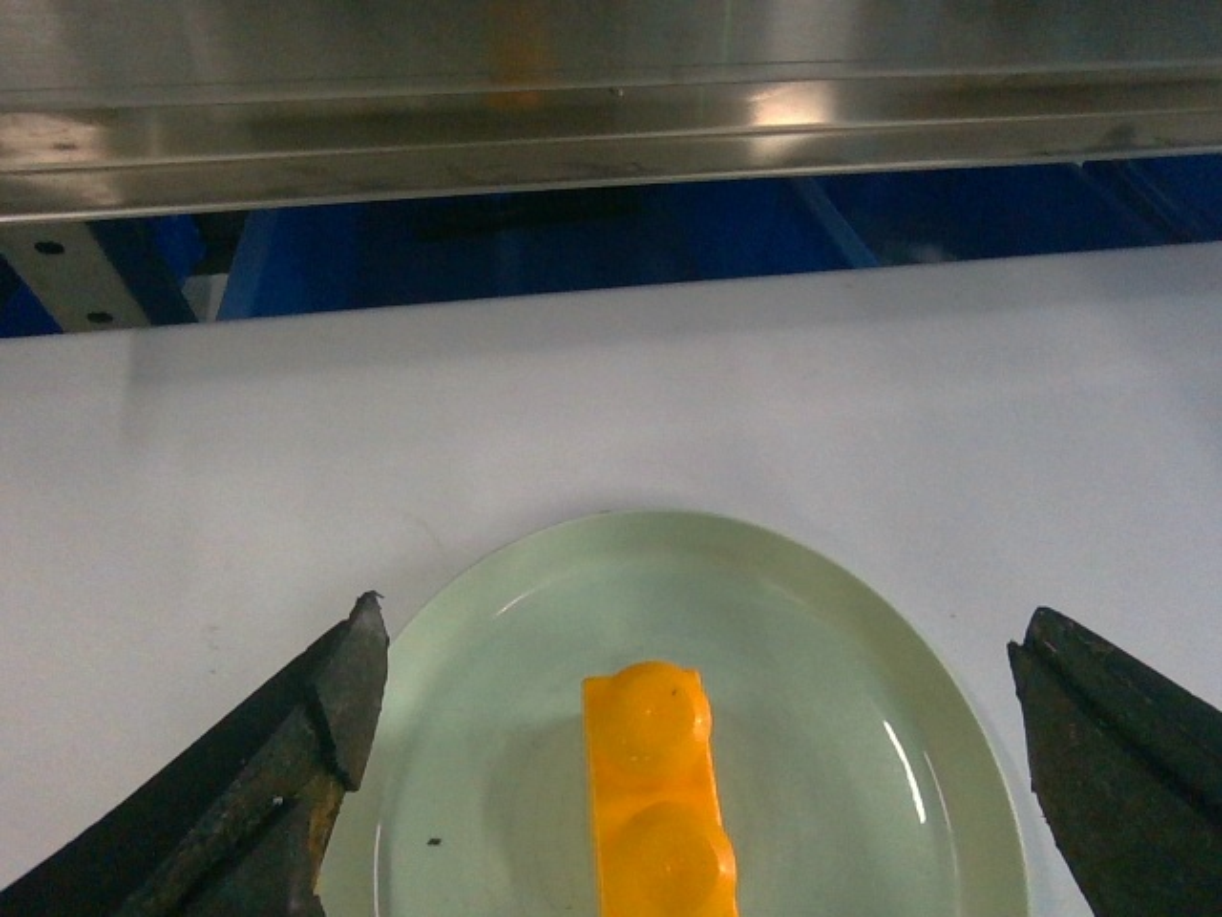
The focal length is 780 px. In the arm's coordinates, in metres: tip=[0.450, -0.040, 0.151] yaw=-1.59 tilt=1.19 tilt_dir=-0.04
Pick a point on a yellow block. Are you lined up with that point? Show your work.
Yellow block: pixel (659, 791)
Where the gripper would land if lowered vertically: (665, 813)
Error right in the picture: about -0.001 m
Error up in the picture: about 0.004 m
Picture right, in the arm's axes = (cos(yaw), sin(yaw)) = (cos(-1.59), sin(-1.59)) = (-0.019, -1.000)
Picture up, in the arm's axes = (-sin(yaw), cos(yaw)) = (1.000, -0.019)
Move = error right * picture right + error up * picture up = -0.001 * (-0.019, -1.000) + 0.004 * (1.000, -0.019) = (0.004, 0.001) m
New position = tip + move = (0.450, -0.040) + (0.004, 0.001) = (0.454, -0.039) m
Distance to move = sqrt(0.004^2 + 0.001^2) = 0.004 m
Lined up (within 0.02 m)? 0.004 < 0.02, so yes
